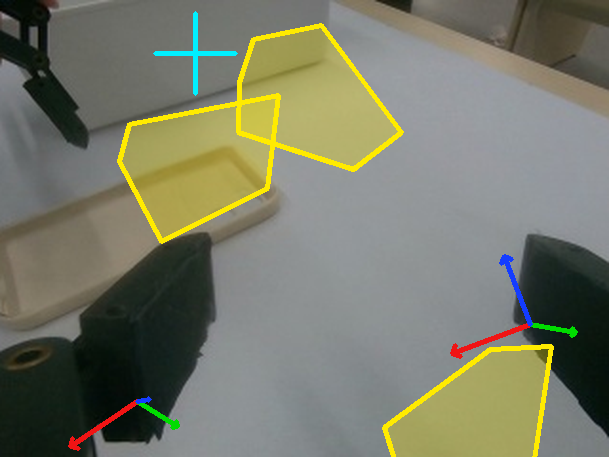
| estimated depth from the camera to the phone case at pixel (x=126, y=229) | 27.3cm |
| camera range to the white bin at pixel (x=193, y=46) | 34.8cm |
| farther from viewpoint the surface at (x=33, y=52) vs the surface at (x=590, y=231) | The surface at (x=590, y=231) |
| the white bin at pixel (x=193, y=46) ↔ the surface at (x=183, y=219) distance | 16.3cm |
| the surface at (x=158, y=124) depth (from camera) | 35.7cm |
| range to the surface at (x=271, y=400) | 19.2cm |
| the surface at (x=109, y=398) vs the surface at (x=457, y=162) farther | The surface at (x=457, y=162) |
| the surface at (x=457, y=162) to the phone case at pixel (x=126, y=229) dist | 23.8cm |
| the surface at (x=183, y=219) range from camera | 27.6cm |
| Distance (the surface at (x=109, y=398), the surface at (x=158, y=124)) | 32.4cm |
